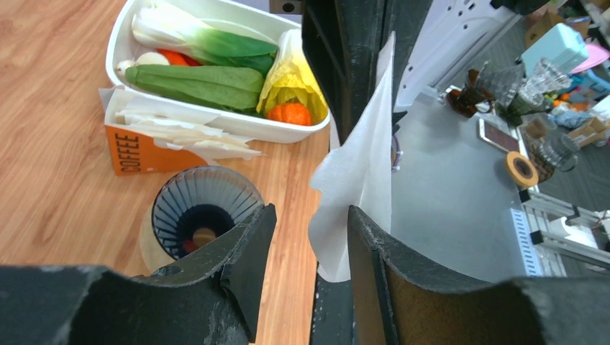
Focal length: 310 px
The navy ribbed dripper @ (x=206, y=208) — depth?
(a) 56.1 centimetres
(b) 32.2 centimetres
(b) 32.2 centimetres

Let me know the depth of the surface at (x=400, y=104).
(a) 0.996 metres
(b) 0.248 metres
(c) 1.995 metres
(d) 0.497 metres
(d) 0.497 metres

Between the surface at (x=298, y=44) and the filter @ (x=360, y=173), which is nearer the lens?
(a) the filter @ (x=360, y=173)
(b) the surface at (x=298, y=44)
(a) the filter @ (x=360, y=173)

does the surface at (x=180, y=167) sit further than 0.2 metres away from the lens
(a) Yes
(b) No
(a) Yes

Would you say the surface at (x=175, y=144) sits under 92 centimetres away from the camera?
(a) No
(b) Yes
(b) Yes

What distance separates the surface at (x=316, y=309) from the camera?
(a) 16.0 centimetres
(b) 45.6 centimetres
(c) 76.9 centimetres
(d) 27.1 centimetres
(b) 45.6 centimetres

